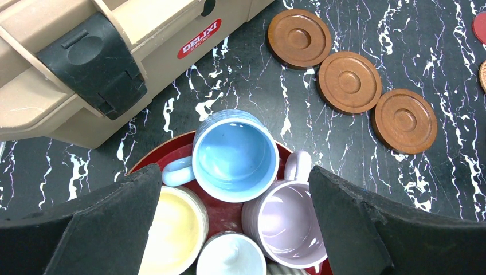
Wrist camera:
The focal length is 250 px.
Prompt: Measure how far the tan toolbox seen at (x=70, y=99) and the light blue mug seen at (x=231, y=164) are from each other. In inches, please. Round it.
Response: 8

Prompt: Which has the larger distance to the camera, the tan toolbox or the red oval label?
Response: red oval label

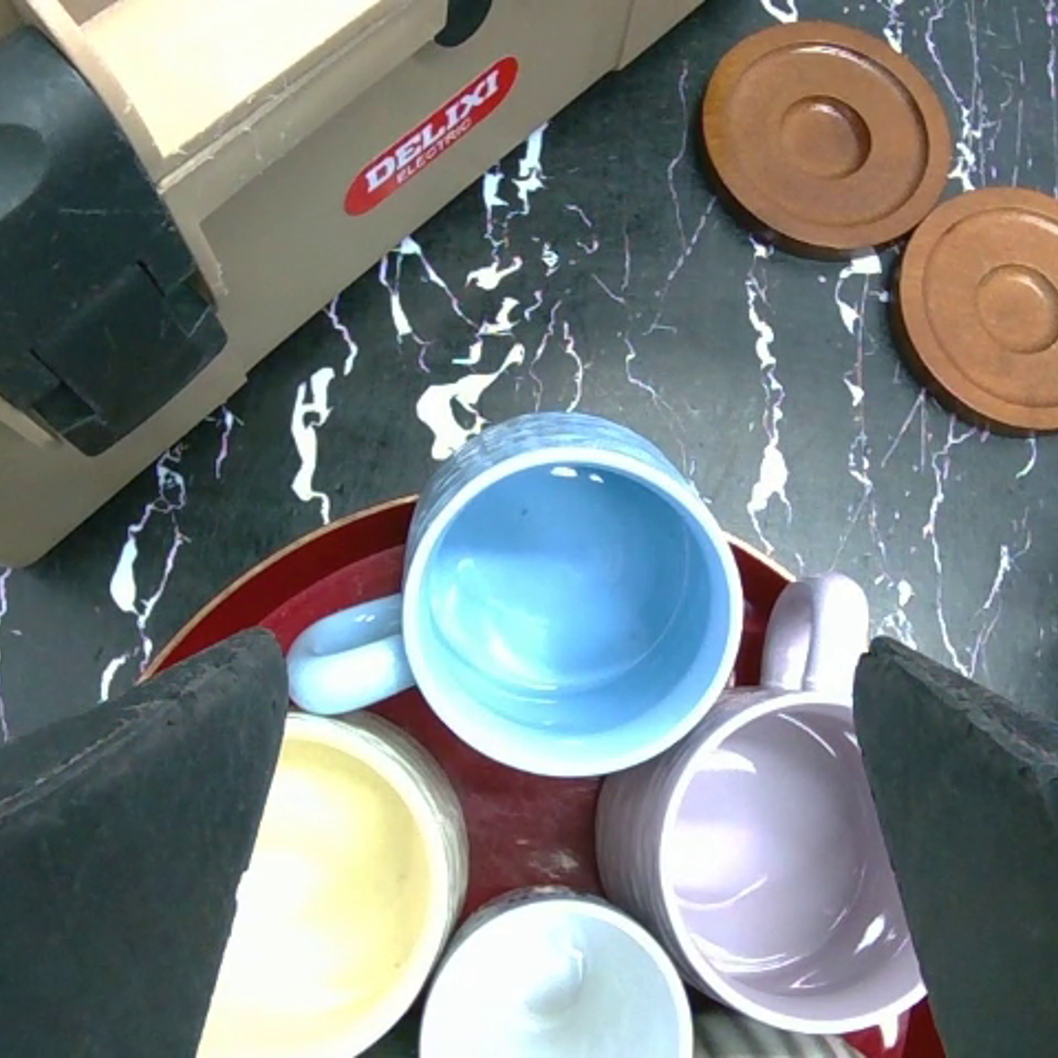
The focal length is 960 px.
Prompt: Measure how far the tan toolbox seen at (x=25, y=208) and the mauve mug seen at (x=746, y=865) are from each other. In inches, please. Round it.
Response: 11

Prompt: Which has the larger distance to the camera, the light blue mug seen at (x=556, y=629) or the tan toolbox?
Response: light blue mug

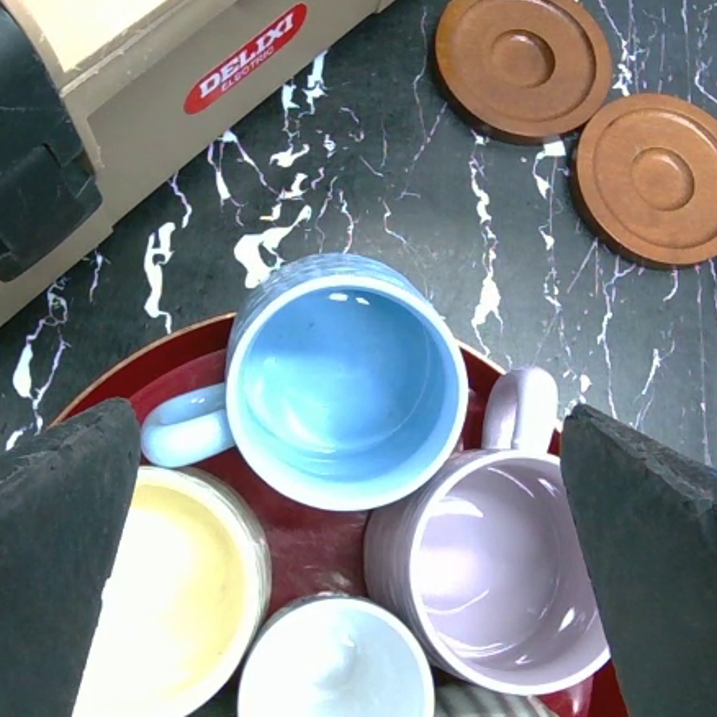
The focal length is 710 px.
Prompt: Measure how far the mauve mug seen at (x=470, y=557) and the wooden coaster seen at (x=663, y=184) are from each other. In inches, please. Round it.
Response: 10

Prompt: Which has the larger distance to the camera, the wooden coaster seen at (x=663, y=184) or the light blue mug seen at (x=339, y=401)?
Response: wooden coaster

